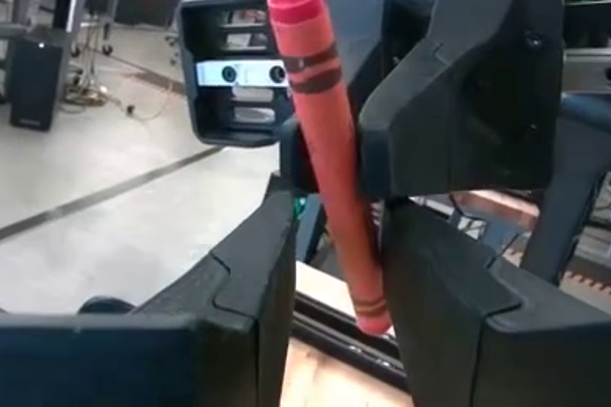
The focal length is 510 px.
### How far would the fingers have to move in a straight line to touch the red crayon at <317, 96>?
About 37 mm.

